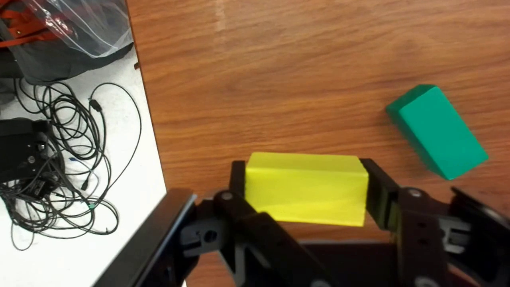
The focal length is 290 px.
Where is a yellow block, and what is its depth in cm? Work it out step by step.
Position in the image: (307, 187)
Endpoints: (304, 222), (308, 154)
Size in pixels = sqrt((308 - 304)**2 + (222 - 154)**2) = 68 px
Real size ~ 3.8 cm
Distance from the camera = focal length * real size / size in pixels = 290 * 3.8 / 68 = 16.2 cm
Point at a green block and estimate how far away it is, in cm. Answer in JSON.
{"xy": [422, 113], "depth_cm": 18.7}
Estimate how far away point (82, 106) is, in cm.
109.6
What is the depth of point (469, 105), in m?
0.22
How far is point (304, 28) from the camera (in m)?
0.23
